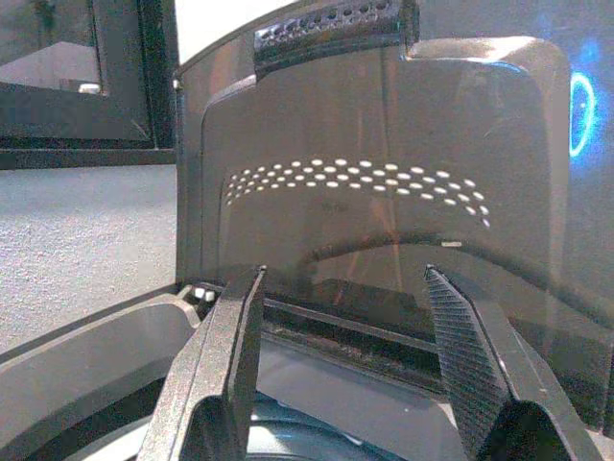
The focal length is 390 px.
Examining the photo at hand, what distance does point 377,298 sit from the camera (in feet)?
1.055

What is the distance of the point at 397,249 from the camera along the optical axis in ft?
0.996

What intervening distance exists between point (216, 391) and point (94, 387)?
38.6cm

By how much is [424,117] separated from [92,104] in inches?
19.59

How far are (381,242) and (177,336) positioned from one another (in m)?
0.250

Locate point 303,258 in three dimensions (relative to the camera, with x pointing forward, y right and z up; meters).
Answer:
(0.363, -0.004, -0.031)

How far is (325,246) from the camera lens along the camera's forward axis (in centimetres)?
34.6

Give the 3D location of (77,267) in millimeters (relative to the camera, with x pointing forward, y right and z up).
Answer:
(526, -316, -58)

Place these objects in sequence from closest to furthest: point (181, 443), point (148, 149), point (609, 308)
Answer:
point (181, 443)
point (609, 308)
point (148, 149)

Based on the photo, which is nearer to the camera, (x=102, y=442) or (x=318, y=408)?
(x=318, y=408)

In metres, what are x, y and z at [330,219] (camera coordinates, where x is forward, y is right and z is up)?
(0.338, 0.020, 0.005)

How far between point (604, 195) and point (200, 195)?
0.364m

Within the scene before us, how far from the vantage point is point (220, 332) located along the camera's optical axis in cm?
8.0

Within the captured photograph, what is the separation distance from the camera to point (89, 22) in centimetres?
56.3

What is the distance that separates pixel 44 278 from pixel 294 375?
0.370 meters

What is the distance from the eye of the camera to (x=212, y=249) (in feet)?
1.433

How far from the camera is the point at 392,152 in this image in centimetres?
29.3

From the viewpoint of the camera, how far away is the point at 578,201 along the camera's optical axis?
22.1 cm

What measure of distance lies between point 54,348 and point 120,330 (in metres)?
0.060

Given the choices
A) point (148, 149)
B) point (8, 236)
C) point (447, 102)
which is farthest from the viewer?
point (148, 149)

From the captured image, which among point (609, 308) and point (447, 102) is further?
point (447, 102)

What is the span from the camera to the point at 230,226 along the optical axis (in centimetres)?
41.6

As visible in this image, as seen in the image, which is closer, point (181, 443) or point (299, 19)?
point (181, 443)
